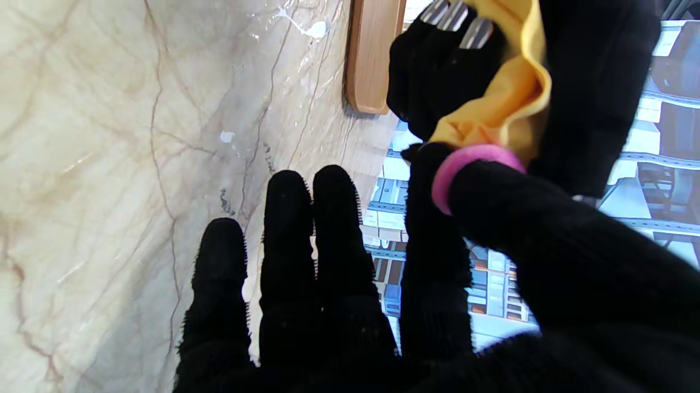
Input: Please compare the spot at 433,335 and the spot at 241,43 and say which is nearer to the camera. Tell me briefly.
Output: The spot at 433,335, it seems.
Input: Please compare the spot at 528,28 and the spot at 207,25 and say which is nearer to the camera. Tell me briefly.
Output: The spot at 528,28, it seems.
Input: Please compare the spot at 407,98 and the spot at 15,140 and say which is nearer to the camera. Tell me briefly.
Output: The spot at 15,140, it seems.
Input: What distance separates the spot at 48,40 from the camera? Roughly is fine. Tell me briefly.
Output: I'd say 98 millimeters.
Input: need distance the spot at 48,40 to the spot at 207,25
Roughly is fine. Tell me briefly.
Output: Roughly 76 millimeters in a straight line.
